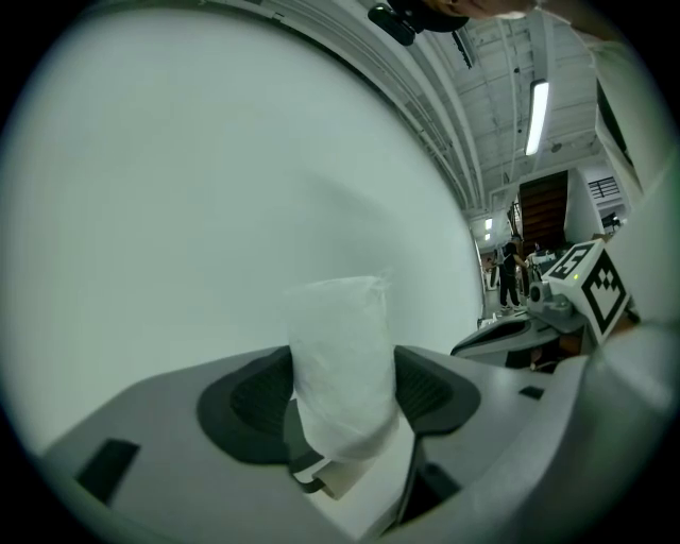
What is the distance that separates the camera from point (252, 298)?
143 mm

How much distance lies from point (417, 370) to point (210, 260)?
173mm

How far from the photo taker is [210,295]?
0.118 m

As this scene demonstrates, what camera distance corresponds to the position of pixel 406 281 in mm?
363

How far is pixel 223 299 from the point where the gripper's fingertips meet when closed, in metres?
0.119

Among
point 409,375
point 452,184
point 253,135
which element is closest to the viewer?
point 409,375

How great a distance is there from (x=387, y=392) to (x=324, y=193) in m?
0.246

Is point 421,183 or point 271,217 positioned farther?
point 421,183

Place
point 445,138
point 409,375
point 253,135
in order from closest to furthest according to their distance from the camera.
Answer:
point 409,375 → point 253,135 → point 445,138

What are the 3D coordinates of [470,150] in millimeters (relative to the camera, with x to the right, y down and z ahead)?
(1404, -1311, 1212)

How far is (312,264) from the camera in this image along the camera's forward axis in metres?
0.196

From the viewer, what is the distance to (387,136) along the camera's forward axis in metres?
0.493

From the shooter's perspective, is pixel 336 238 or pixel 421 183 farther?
pixel 421 183

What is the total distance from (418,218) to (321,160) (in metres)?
0.399

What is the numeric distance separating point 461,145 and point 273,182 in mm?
2041

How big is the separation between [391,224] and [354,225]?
0.456 ft

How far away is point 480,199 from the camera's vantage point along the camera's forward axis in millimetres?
2137

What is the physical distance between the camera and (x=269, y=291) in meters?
0.155

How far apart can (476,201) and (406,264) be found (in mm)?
3129

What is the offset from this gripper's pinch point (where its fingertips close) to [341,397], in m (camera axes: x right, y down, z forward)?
(-0.008, 0.014, -0.039)

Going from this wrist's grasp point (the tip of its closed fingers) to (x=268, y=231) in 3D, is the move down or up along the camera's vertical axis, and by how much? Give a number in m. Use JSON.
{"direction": "up", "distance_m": 0.096}

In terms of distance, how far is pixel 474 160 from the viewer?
1.366 m

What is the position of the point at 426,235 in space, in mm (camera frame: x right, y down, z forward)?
(311, -128, 537)

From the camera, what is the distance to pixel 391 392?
79 millimetres

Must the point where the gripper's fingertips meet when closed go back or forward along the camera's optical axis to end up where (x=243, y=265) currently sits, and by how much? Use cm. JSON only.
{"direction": "forward", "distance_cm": 3.2}

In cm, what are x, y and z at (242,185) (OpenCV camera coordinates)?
(-10.8, -9.3, 14.7)

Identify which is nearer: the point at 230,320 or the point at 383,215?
the point at 230,320
